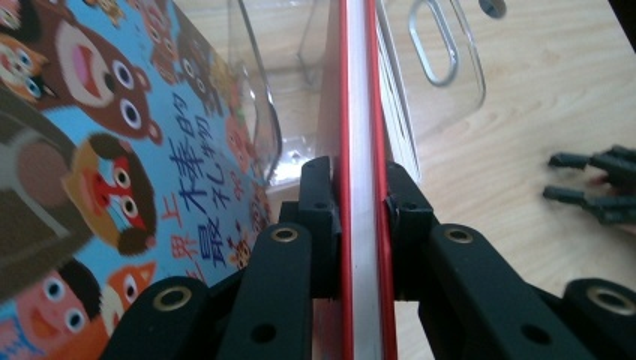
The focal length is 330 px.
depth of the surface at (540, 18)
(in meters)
0.502m
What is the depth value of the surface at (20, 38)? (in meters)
0.093m
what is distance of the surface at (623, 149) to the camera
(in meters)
0.393m
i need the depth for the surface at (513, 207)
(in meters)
0.406m
